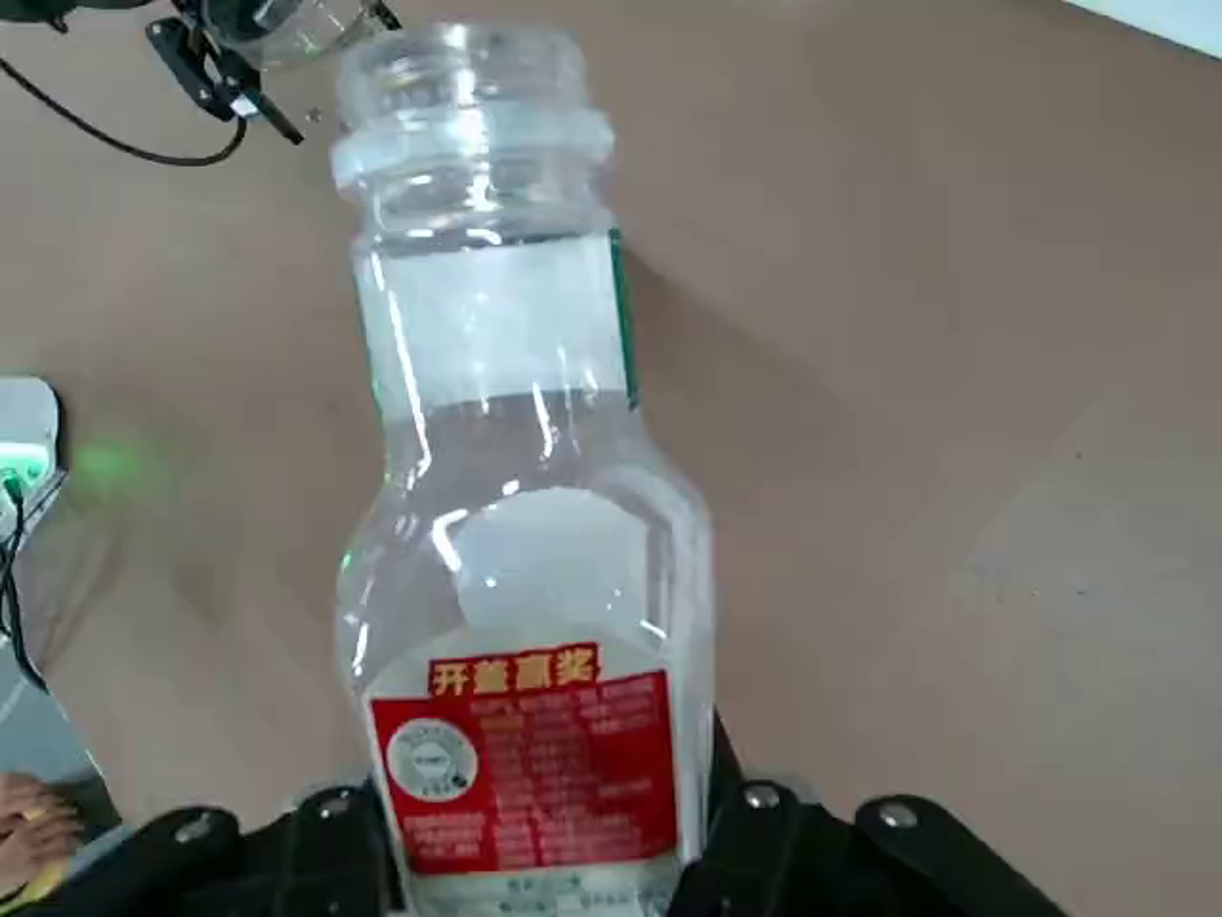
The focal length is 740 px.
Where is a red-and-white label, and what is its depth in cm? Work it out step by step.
Pixel: (531, 763)
Edge pixels: (384, 771), (670, 747)
Size in the image = sqrt((670 - 384)**2 + (771 - 747)**2) = 287 px
Real size ~ 4.0 cm
Depth = focal length * real size / size in the image = 740 * 4.0 / 287 = 10.3 cm
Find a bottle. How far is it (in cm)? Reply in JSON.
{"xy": [524, 619], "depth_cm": 9.9}
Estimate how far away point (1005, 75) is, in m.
0.609
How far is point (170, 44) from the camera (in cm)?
40.5
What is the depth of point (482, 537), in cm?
10.3
